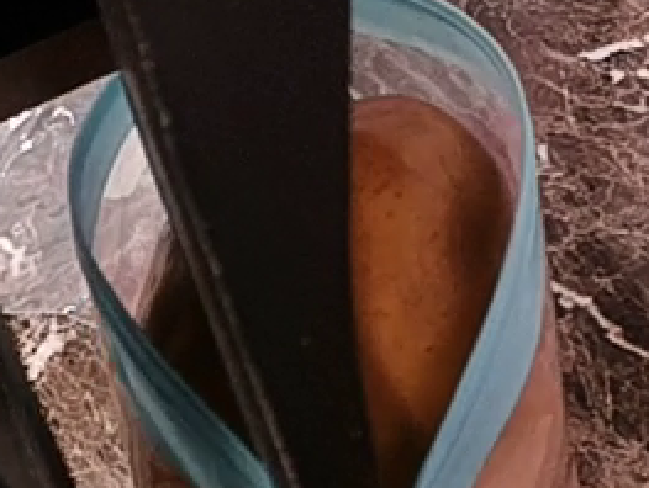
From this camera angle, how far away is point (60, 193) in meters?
0.300

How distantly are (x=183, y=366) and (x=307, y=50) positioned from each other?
0.173 ft

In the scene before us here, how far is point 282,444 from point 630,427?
0.179 metres

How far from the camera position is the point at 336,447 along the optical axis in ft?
0.200

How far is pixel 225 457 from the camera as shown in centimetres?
9.2

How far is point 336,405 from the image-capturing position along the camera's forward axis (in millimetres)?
60

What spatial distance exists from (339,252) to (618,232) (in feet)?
0.697

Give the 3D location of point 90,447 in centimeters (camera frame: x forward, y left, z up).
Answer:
(23.6, 6.9, -5.8)

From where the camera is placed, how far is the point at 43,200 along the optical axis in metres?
0.299

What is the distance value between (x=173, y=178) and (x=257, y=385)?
0.051ft

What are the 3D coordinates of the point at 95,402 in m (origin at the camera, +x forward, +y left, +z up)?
(0.245, 0.069, -0.047)

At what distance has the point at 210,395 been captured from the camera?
0.095 m

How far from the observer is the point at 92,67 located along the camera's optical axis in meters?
0.106

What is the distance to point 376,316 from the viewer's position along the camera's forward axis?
9.6 cm

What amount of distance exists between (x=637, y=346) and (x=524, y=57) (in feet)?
0.411

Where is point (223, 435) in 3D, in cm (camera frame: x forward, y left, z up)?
(9.1, 1.1, -2.1)

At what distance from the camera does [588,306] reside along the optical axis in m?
0.237
